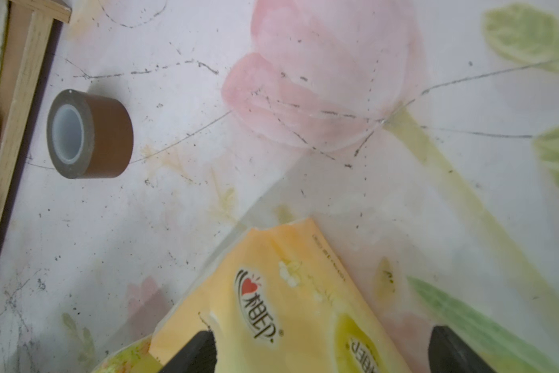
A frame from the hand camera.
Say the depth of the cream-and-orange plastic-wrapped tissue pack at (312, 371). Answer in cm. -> Maybe 9.5 centimetres.
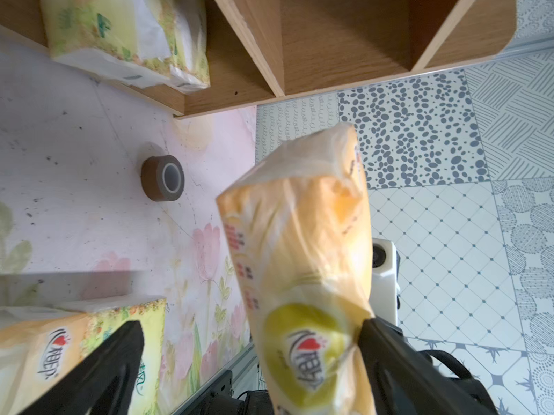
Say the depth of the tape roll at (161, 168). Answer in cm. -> Maybe 29.7 centimetres.
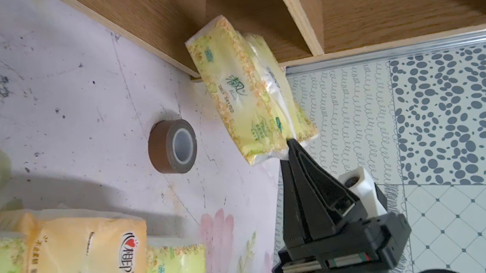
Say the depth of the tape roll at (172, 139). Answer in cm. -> Maybe 30.3 centimetres.
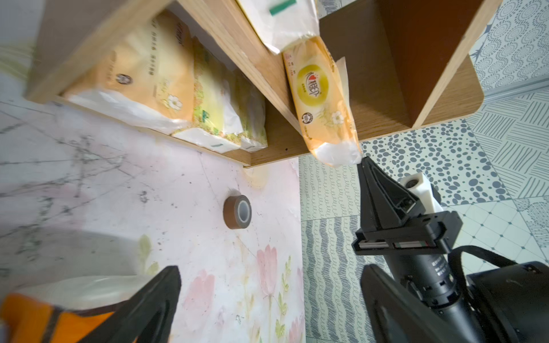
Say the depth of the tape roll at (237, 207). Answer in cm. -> Maybe 34.1 centimetres.
